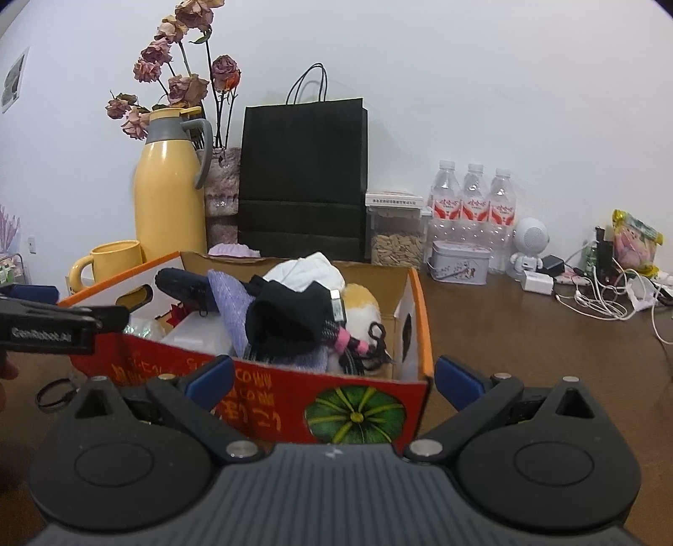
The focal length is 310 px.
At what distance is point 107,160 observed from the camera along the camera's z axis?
781 millimetres

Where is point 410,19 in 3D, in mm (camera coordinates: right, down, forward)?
(170, -596, 514)

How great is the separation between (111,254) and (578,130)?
0.986 metres

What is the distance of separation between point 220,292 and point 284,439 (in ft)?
0.417

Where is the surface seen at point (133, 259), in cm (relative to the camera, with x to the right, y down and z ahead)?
(-33.3, -3.5, 44.1)

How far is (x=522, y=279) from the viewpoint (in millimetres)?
540

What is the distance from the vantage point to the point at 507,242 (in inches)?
23.46

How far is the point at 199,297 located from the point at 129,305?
139mm

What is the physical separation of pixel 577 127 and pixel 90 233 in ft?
4.996

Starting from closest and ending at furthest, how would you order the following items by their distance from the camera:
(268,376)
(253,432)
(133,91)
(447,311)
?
(268,376) < (253,432) < (447,311) < (133,91)

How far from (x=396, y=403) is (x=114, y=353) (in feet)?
0.694

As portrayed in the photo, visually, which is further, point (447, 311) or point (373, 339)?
point (447, 311)

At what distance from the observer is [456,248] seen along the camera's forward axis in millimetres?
541

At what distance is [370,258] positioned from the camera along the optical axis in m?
0.614

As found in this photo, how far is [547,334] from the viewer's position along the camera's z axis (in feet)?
1.157

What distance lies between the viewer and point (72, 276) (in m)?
0.367

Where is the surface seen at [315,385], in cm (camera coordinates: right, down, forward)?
(-1.1, 5.8, 16.6)

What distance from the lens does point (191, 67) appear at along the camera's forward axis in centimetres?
63.7

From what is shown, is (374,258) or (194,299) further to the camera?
(374,258)

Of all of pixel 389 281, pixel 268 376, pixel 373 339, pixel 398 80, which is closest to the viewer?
pixel 268 376

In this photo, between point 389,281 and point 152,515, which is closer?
point 152,515

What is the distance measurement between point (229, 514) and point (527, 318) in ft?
1.561

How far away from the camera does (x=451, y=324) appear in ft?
1.273
